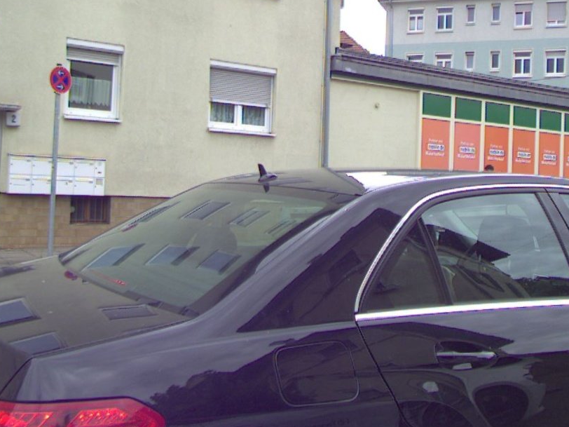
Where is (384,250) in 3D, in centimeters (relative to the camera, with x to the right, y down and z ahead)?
(53, 19, 369)

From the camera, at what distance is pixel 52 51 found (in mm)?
12097

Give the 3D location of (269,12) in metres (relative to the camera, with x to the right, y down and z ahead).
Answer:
(-0.32, -4.18, 14.67)

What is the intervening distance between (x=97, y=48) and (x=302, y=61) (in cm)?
464

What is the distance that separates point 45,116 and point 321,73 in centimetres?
632

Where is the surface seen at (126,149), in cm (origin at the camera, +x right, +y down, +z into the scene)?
(-302, -117, 1302)

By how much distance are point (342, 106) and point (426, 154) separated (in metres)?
2.91

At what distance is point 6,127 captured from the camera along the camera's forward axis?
11.8 metres

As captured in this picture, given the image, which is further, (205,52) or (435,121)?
(435,121)

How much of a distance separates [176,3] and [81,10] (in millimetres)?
1989

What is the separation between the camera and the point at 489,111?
18.8 metres

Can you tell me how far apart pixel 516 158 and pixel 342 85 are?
6442 millimetres

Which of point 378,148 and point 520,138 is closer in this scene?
point 378,148

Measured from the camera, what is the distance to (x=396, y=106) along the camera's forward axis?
1699 cm

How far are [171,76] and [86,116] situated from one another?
1.88 meters

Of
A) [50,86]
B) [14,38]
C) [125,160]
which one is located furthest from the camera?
[125,160]

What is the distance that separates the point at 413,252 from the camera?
3572mm

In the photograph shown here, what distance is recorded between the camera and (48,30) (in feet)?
39.5

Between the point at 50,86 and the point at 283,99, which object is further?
the point at 283,99

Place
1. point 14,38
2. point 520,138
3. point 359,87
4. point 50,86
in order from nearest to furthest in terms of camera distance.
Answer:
point 50,86 → point 14,38 → point 359,87 → point 520,138

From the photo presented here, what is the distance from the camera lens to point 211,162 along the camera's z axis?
1409cm

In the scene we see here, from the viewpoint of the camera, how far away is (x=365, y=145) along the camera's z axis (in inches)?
649

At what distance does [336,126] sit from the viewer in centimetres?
1594
